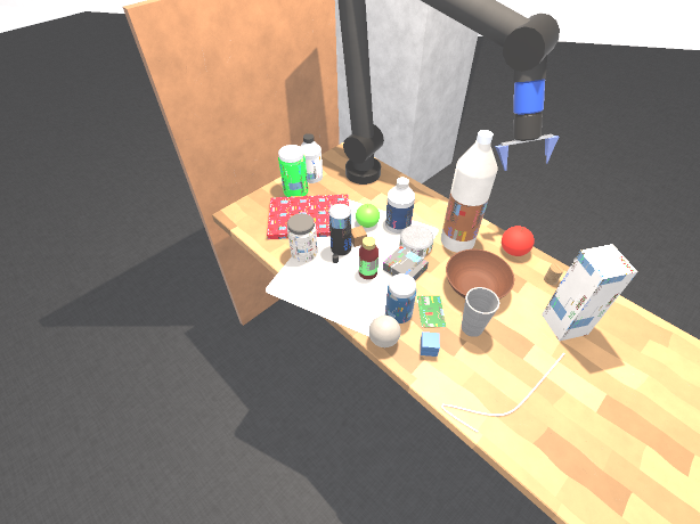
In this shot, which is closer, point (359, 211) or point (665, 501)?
point (665, 501)

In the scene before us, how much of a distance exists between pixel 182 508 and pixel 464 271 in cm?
105.5

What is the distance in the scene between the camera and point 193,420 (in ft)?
4.549

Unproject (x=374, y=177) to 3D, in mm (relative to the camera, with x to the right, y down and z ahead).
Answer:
(73, -252, 1239)

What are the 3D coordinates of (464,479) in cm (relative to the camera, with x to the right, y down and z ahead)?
(34.8, 65.8, 126.1)

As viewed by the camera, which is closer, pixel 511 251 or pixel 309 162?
pixel 511 251

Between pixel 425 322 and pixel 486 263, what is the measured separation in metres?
0.224

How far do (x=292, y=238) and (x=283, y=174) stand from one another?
9.94 inches

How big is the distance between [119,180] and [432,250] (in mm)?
1918

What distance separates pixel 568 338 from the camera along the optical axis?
35.06 inches

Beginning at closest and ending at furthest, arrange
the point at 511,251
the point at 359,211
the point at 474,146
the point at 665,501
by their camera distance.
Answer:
the point at 665,501, the point at 474,146, the point at 511,251, the point at 359,211

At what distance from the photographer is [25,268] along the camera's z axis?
6.046ft

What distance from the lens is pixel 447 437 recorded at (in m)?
1.342

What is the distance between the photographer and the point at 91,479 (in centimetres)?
127.1

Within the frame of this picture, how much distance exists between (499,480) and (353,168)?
1.040 m

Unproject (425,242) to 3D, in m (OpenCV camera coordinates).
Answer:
(0.189, -0.050, 1.040)

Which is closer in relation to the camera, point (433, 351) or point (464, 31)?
point (433, 351)

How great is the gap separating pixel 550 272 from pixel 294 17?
0.895 m

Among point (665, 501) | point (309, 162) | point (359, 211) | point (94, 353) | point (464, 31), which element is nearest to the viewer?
point (665, 501)

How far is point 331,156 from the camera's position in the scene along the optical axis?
53.05 inches

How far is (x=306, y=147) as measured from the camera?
1181 mm

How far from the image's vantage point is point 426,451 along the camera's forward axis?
1314mm

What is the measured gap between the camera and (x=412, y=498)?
1227 mm
